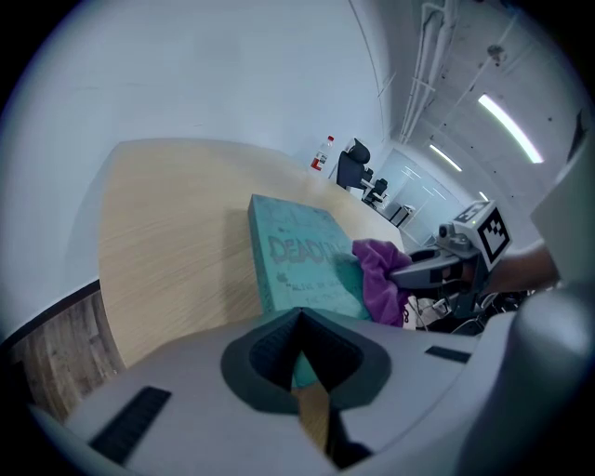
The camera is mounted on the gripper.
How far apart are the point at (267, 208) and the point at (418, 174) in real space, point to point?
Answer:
5.28 m
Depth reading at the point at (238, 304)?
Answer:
0.13 m
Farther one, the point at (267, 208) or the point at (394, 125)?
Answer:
the point at (394, 125)
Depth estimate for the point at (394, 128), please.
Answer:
3.05 m
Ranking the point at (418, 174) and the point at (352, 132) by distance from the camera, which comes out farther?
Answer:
the point at (418, 174)
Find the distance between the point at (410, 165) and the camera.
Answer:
3.36 m
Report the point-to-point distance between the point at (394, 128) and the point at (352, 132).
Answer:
3.12 m
